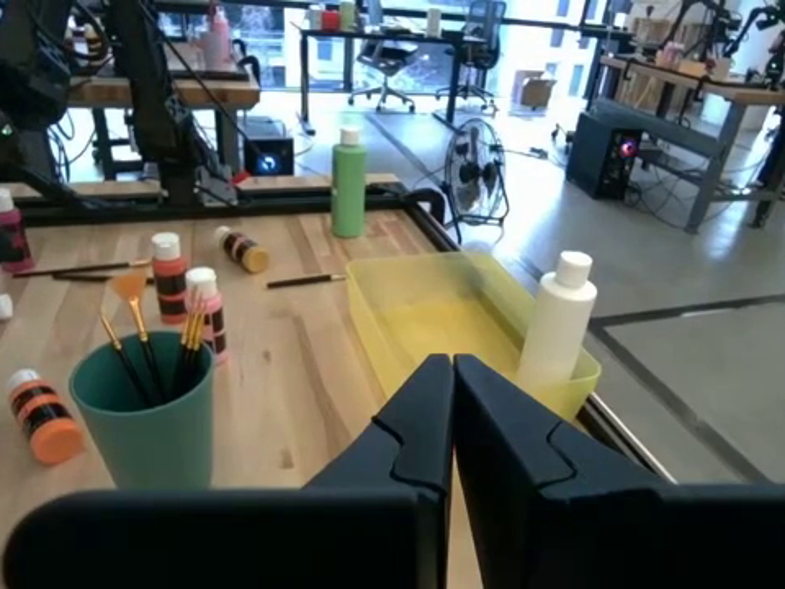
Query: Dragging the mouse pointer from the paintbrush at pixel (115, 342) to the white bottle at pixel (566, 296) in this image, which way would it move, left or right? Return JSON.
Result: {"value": "right"}
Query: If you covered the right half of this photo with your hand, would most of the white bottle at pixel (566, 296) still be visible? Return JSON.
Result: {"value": "no"}
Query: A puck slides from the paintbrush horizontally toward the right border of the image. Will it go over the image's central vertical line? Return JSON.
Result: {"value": "yes"}
